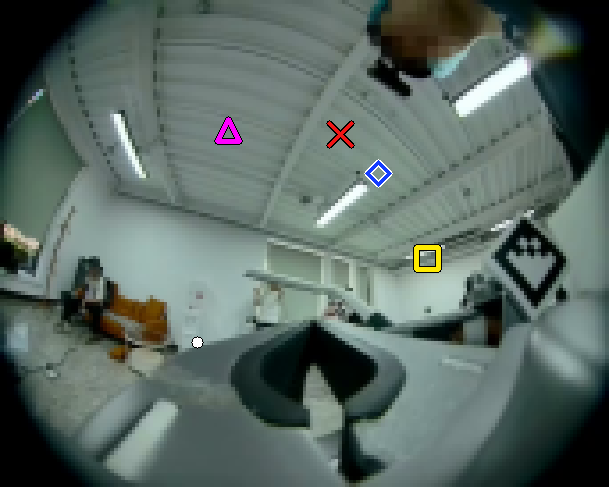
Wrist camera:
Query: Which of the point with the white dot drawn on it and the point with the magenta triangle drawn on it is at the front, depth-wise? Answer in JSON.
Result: {"value": "point with the magenta triangle drawn on it"}
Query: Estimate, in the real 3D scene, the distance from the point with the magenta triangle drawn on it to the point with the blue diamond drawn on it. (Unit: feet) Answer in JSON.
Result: {"value_ft": 6.1}
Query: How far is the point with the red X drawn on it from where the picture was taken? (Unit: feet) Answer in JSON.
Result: {"value_ft": 4.0}
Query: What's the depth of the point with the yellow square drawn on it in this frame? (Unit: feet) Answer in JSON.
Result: {"value_ft": 11.7}
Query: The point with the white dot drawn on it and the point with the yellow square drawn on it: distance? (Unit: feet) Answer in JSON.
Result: {"value_ft": 18.8}
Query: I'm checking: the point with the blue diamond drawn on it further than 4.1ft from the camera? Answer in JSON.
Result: {"value": true}
